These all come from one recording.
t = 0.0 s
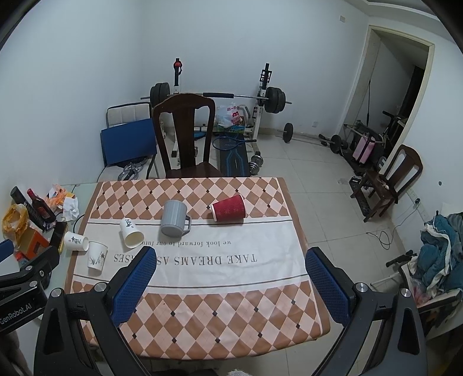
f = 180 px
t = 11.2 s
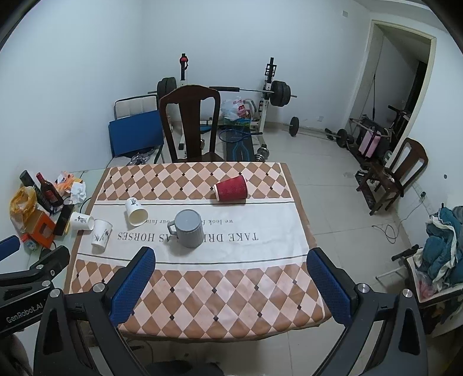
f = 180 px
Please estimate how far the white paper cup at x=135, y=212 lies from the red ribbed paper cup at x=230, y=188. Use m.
0.3 m.

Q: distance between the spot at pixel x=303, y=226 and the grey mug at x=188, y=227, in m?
0.4 m.

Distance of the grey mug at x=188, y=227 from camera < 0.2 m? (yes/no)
No.

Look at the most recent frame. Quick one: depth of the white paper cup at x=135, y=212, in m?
0.5 m.

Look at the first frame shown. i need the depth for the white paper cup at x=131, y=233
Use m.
0.5 m.

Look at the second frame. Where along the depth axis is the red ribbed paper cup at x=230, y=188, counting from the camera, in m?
0.6 m.

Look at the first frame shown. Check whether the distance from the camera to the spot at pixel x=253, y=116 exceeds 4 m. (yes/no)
No.

